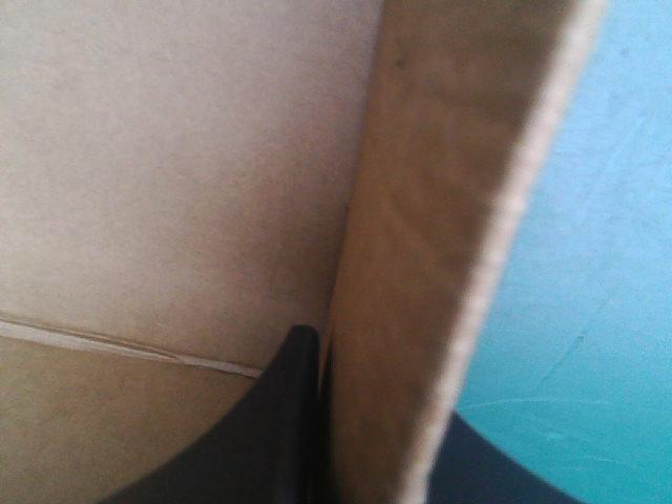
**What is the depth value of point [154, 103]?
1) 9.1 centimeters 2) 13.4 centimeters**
2) 13.4 centimeters

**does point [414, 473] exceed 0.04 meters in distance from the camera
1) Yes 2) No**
1) Yes

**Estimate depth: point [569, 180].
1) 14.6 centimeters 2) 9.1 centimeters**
1) 14.6 centimeters

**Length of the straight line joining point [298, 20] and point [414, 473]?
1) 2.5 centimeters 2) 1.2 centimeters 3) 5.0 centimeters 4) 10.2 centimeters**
4) 10.2 centimeters

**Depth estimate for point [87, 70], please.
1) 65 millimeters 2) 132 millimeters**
2) 132 millimeters

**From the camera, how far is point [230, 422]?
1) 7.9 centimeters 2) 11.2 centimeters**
1) 7.9 centimeters

